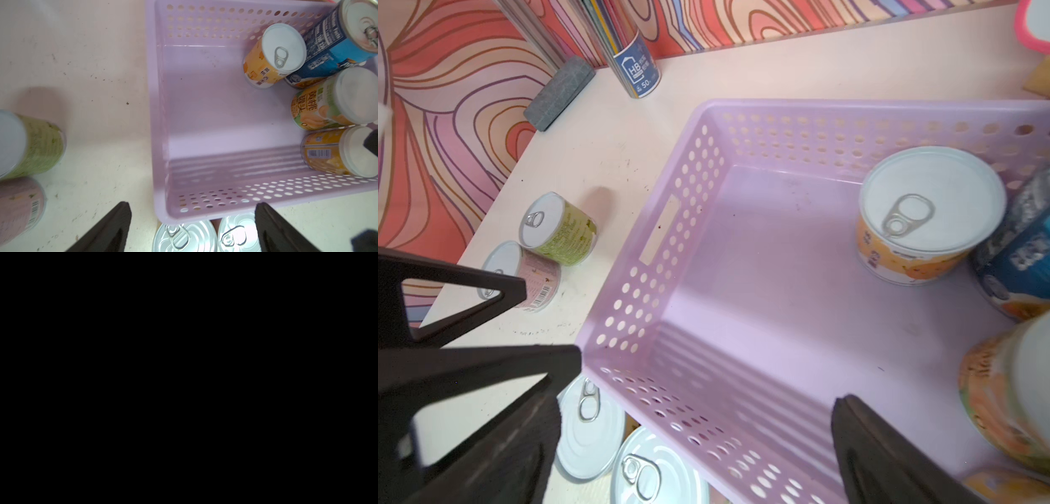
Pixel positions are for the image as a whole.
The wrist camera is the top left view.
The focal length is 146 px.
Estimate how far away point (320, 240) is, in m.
0.251
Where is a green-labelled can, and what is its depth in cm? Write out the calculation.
Position in the image: (39, 147)
Edge pixels: (24, 116), (24, 175)
Size in pixels = 175 − 116 = 59 px
True size ≈ 6.6 cm
Depth = focal length × true size ÷ size in pixels = 146 × 6.6 ÷ 59 = 16.3 cm
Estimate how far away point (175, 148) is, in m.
0.238
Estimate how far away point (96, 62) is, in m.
0.242
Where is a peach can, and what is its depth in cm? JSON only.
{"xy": [309, 110], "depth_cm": 24.1}
